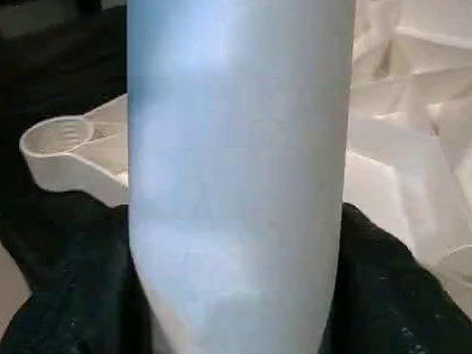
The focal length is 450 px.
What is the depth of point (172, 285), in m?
0.079
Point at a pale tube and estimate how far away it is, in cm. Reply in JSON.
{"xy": [240, 9], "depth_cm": 6.8}
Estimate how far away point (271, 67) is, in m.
0.069
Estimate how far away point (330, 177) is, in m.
0.078
